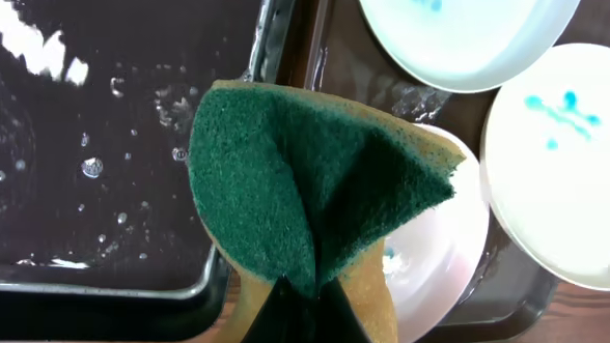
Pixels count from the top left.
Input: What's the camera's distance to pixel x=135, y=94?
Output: 18.7 cm
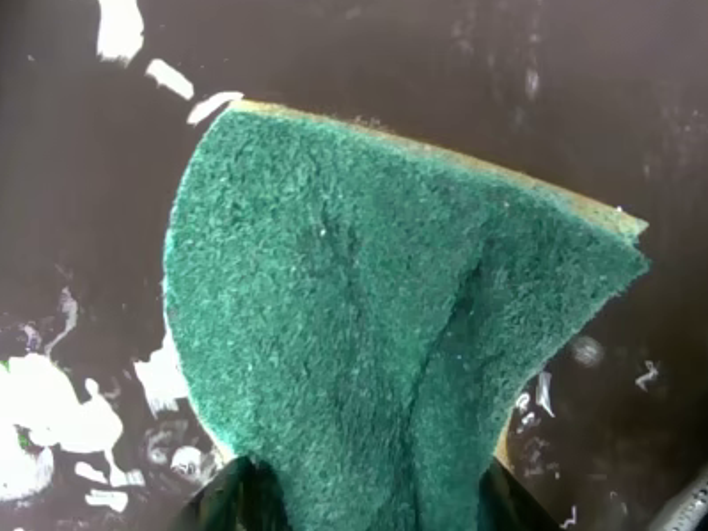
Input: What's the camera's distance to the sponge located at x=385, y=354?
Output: 8.4 cm
